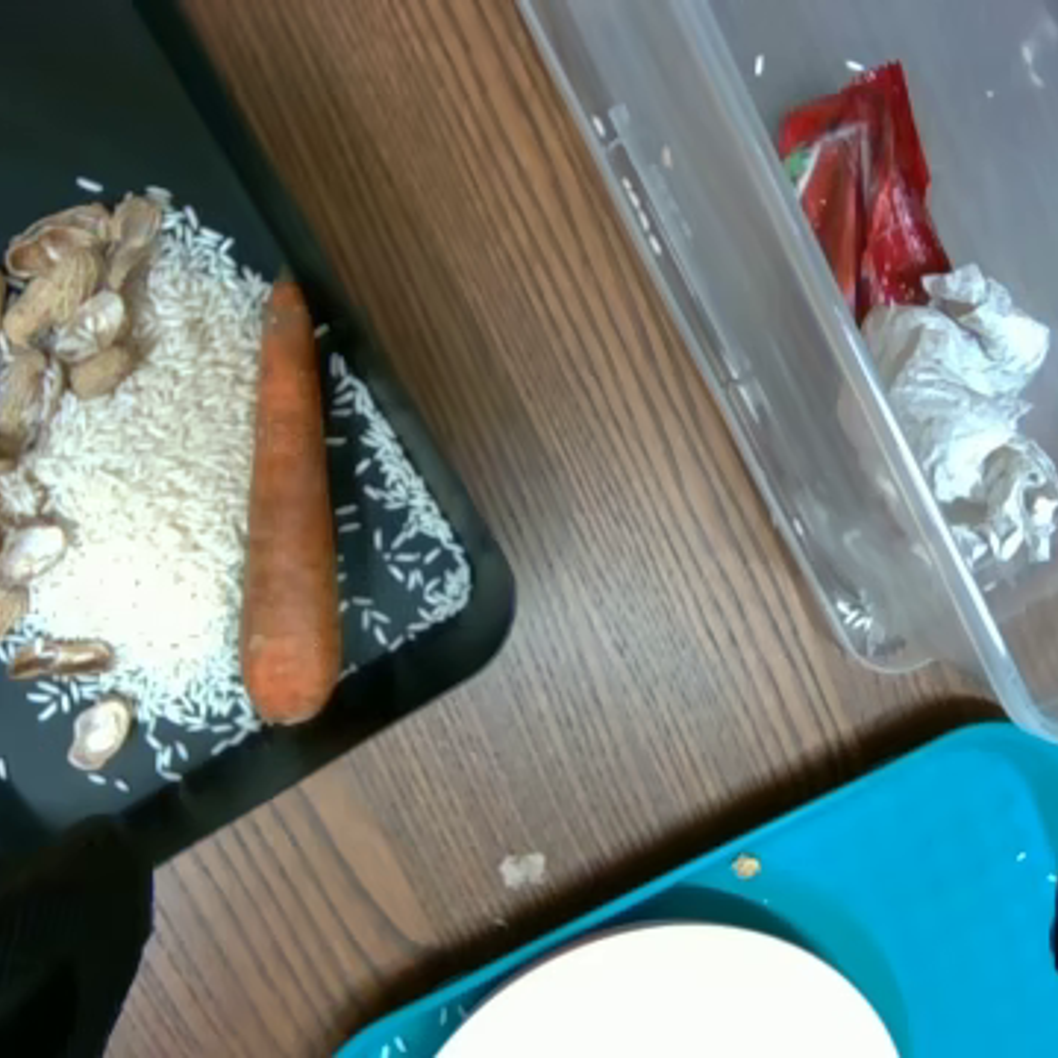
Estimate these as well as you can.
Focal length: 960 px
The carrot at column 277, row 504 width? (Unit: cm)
2.2 centimetres
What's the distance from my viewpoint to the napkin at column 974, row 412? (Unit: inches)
10.2 inches
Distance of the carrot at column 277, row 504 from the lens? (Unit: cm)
26.8 centimetres
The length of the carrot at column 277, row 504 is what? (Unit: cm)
12.6 centimetres
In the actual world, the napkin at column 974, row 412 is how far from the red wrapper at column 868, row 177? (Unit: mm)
84 millimetres
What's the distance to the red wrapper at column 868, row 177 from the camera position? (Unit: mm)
290 millimetres
